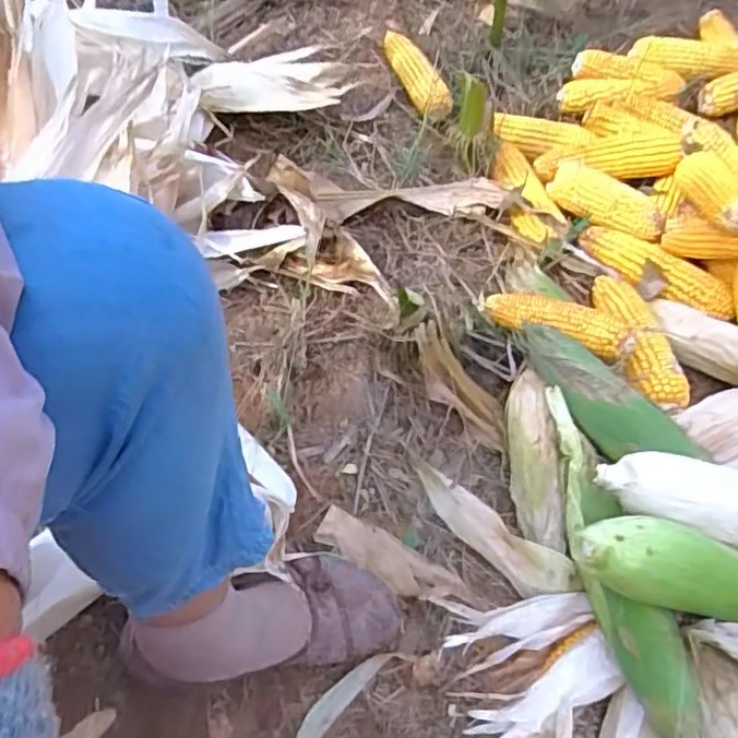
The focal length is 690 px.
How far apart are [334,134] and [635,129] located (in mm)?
453

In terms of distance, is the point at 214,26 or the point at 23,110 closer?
the point at 23,110

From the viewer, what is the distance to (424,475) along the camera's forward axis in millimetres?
747

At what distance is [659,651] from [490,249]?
53.4 cm

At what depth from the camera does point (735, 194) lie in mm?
821

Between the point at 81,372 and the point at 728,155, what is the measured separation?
3.141 feet

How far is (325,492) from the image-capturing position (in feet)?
2.421

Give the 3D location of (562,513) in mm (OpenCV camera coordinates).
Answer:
(194, 145, 689)

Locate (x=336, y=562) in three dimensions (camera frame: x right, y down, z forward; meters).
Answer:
(-0.031, 0.187, 0.665)

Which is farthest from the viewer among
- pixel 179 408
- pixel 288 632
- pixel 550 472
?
pixel 550 472

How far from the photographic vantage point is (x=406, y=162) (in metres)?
1.027

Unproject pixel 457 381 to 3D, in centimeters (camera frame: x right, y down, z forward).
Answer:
(9.9, 1.4, 76.7)

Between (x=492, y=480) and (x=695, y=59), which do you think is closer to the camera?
(x=492, y=480)

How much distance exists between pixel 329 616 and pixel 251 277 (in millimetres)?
441

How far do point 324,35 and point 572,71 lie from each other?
435 mm

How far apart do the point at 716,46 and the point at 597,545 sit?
108.7cm

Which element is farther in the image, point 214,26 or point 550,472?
point 214,26

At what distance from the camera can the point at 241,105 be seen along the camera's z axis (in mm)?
1004

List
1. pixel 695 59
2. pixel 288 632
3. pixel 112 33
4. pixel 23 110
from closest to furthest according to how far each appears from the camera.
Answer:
pixel 288 632 < pixel 23 110 < pixel 112 33 < pixel 695 59

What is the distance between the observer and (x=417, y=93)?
1.128 meters

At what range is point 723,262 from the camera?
88.8 cm

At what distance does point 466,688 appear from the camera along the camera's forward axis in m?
0.627

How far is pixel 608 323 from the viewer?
75.8 cm
